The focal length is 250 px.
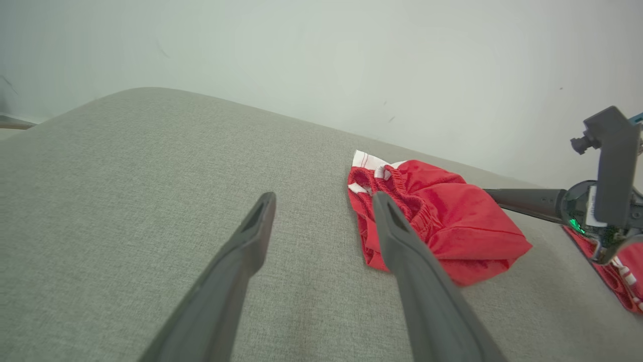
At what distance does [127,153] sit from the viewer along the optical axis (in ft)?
0.818

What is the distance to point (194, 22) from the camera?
506mm

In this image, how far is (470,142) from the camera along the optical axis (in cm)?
63.4

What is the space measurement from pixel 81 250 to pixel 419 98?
0.623 meters

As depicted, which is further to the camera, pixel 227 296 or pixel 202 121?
pixel 202 121

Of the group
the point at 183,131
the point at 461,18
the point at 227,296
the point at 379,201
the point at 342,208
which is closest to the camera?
the point at 227,296

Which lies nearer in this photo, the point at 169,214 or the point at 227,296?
the point at 227,296

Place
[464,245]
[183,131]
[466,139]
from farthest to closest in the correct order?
[466,139]
[183,131]
[464,245]

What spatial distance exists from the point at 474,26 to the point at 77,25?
0.855m

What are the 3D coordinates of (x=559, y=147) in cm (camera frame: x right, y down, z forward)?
(65.1, -7.2, 63.4)

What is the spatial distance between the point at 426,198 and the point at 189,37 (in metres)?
0.571

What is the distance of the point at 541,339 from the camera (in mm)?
197

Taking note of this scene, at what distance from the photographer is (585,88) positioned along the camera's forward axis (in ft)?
1.806

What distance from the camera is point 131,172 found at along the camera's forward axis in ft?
0.752

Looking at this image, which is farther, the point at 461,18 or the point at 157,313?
the point at 461,18

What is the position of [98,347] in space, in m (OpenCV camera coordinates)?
(-0.123, 0.097, 0.128)

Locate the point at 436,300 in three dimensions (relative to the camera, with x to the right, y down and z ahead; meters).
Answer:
(0.029, 0.032, 0.060)

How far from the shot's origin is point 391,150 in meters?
0.417

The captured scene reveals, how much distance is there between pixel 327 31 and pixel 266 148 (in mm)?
342

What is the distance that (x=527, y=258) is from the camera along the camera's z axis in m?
0.268

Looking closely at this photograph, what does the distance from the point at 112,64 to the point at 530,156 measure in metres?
1.081

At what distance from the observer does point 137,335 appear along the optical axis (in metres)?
0.137

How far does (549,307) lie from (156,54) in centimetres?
77.6
